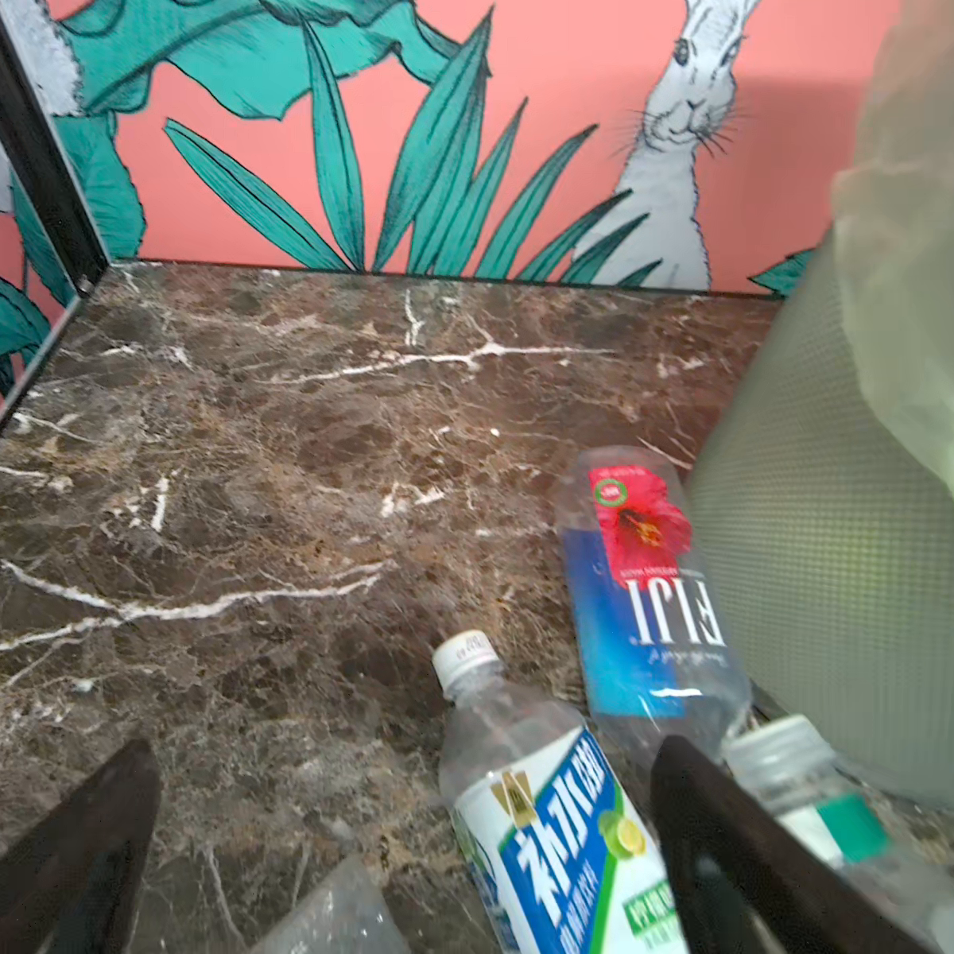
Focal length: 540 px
Q: If you cropped rows off the top of the photo one at a time, which of the blue-labelled bottle at <666, 680> or the lemon bottle at <566, 866> would disappear first?
A: The blue-labelled bottle.
Q: For the slowest grab of the blue-labelled bottle at <666, 680>, should the gripper parked at the left or right edge of the picture be used?
A: Left.
Q: Sliding the camera sideways to get the blue-labelled bottle at <666, 680> out of the shot quickest, which way should it move, left or right?
A: Left.
